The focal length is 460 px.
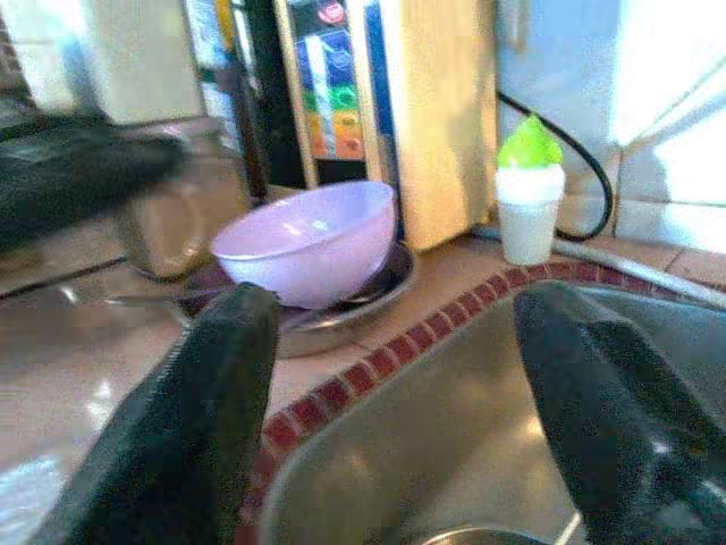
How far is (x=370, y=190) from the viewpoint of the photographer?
0.376 m

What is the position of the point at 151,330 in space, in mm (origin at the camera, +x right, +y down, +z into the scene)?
(-165, 49, 352)

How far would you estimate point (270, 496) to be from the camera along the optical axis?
0.207m

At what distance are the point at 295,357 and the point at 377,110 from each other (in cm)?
19.9

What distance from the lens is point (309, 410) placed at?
248 mm

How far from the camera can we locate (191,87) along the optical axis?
0.418 metres

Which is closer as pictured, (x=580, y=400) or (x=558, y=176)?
(x=580, y=400)

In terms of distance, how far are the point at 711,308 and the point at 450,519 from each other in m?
0.222

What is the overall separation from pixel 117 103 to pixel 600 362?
426mm

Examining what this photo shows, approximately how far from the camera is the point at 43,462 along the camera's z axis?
0.231 metres

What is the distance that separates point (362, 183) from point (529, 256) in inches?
5.91

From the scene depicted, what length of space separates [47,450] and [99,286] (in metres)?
0.259

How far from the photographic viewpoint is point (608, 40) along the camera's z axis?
368 millimetres

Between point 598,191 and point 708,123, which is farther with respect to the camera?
point 598,191

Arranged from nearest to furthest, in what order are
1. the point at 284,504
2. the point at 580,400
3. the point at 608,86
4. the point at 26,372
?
1. the point at 580,400
2. the point at 284,504
3. the point at 26,372
4. the point at 608,86

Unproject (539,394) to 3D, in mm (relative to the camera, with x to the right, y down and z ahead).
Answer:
(35, 25, 89)

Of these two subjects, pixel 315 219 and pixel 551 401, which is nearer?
pixel 551 401

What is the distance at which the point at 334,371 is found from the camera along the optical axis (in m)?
0.277

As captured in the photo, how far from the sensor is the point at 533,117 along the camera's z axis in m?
0.351

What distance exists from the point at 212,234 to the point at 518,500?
34.4 cm

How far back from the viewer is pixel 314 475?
0.781ft

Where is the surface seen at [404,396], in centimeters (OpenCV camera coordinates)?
(2.7, 8.3, 29.0)

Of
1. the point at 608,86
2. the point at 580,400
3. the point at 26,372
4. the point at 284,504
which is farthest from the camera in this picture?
the point at 608,86
